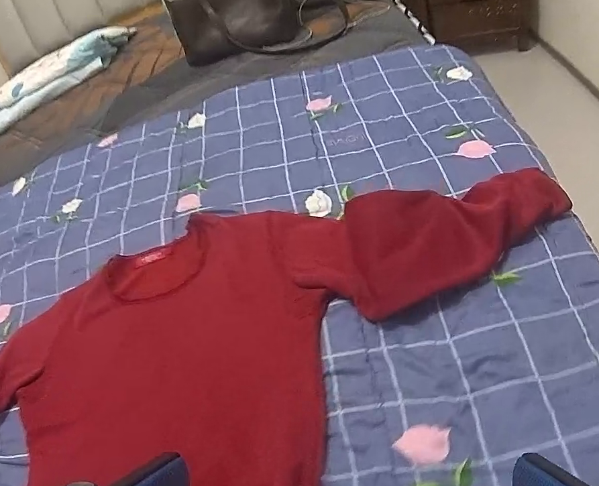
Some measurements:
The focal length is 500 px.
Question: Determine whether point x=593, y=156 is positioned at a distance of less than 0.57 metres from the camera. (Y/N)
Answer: N.

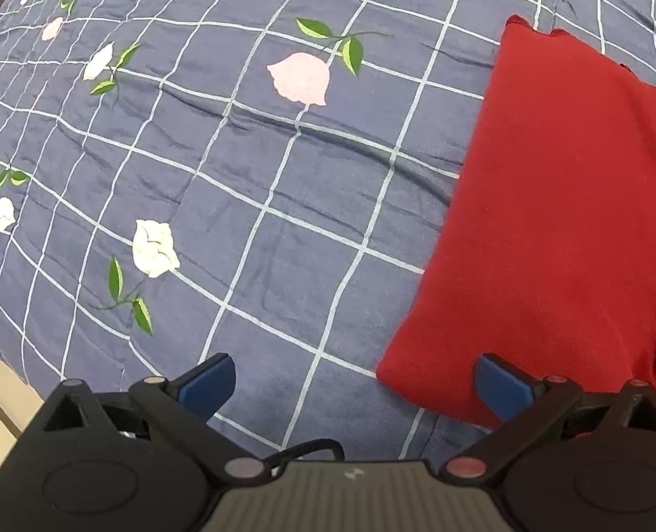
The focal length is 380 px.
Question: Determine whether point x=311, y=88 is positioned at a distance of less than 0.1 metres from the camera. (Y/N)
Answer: N.

